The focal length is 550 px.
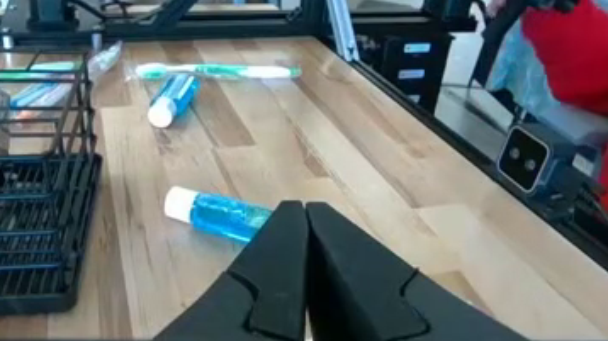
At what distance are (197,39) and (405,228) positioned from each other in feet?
1.60

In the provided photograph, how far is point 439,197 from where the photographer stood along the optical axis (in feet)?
1.57

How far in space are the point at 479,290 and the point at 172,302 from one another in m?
0.20

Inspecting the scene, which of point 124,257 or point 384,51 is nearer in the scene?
point 124,257

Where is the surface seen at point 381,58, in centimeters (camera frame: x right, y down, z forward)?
(14.0, -20.7, 102.0)

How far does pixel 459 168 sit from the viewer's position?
1.745 feet

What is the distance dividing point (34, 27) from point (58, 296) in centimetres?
49.2

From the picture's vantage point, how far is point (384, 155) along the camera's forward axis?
0.54m

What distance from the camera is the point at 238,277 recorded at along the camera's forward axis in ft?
0.24

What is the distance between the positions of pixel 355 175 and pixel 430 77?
65.2 cm

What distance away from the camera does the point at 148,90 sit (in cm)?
61.0

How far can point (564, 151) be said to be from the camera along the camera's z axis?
489mm

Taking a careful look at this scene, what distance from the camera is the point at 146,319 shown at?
1.052ft

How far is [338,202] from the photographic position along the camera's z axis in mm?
455

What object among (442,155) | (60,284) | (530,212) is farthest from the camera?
(442,155)

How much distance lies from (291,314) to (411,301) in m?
0.01

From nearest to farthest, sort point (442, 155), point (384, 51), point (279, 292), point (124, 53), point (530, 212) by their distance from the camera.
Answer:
point (279, 292)
point (530, 212)
point (442, 155)
point (124, 53)
point (384, 51)

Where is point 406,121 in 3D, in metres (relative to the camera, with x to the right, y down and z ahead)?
(0.111, -0.055, 0.613)

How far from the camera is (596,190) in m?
0.47

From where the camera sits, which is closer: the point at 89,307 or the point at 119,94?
the point at 89,307

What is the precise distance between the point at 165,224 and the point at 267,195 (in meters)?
0.09

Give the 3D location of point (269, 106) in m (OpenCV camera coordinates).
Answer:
(-0.040, -0.072, 0.610)

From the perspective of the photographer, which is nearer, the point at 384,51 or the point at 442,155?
the point at 442,155
